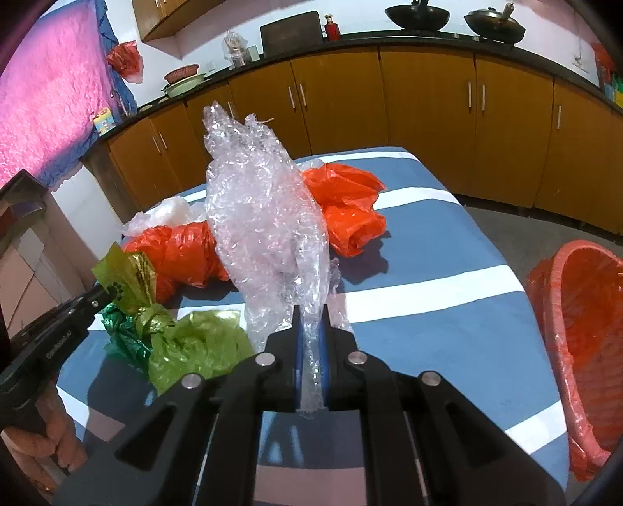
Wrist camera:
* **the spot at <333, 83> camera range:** 812 millimeters.
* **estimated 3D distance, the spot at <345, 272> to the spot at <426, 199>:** 137 millimeters.
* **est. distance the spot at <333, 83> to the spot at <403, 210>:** 874 millimeters.
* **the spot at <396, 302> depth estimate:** 171 millimeters.
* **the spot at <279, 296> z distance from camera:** 115 millimeters.
